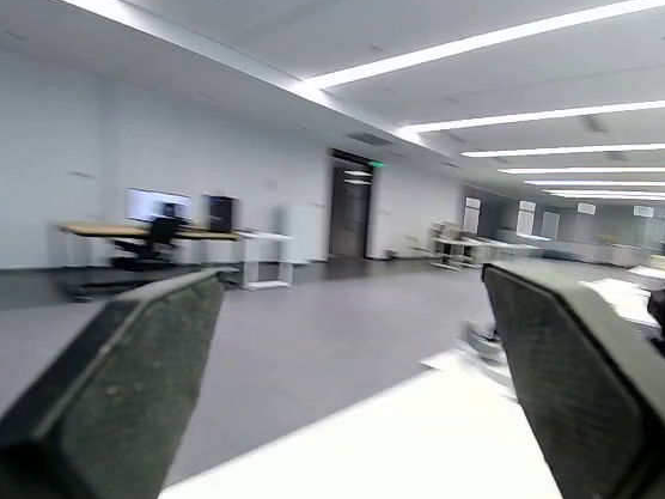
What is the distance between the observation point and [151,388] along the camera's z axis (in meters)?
0.063

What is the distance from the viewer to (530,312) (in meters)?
0.074

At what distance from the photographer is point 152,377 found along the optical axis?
0.064 m

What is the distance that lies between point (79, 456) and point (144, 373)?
1.5 centimetres

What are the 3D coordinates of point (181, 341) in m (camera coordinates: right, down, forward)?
(-0.031, 0.019, 0.074)

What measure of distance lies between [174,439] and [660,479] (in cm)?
8.0

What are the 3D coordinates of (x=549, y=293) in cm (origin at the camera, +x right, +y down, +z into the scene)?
(4.1, 0.8, 6.9)

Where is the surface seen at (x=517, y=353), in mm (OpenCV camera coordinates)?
(41, 23, 80)

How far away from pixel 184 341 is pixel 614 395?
7.6 cm

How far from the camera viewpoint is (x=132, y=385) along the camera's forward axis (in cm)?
5.9

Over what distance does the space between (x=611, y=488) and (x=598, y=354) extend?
0.020 m

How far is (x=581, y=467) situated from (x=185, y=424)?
7.6cm

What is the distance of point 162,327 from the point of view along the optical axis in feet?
0.221

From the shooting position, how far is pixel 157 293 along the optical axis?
0.068 metres

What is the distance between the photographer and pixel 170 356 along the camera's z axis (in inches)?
2.74

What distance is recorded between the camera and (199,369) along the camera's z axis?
82 mm

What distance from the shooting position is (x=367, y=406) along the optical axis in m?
0.651
